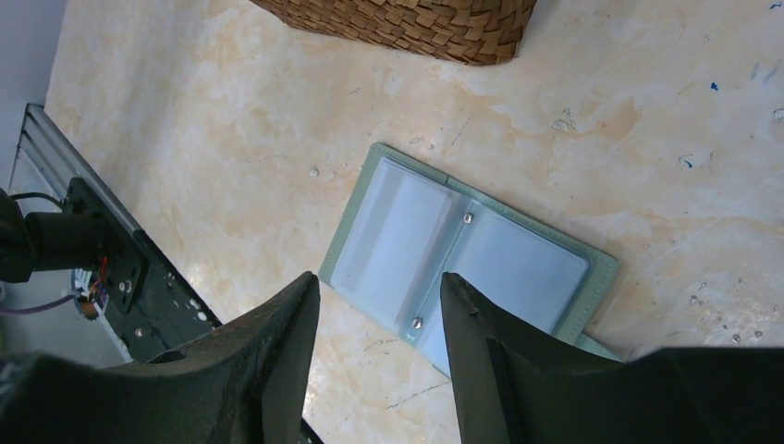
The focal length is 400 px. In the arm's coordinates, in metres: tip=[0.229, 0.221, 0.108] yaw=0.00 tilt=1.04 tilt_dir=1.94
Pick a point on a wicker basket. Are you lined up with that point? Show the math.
Wicker basket: pixel (466, 31)
Going straight down, the gripper lands at: (471, 269)
Error right in the picture ~ 0.016 m
Error up in the picture ~ 0.114 m
Picture right, in the arm's axes = (cos(yaw), sin(yaw)) = (cos(0.00), sin(0.00)) = (1.000, 0.000)
Picture up, in the arm's axes = (-sin(yaw), cos(yaw)) = (0.000, 1.000)
Move = error right * picture right + error up * picture up = 0.016 * (1.000, 0.000) + 0.114 * (0.000, 1.000) = (0.016, 0.114) m
Goal = tip + move = (0.229, 0.221) + (0.016, 0.114) = (0.245, 0.335) m
Length of the move = sqrt(0.016**2 + 0.114**2) = 0.115 m
Lined up (within 0.02 m)? 0.115 >= 0.02, so no
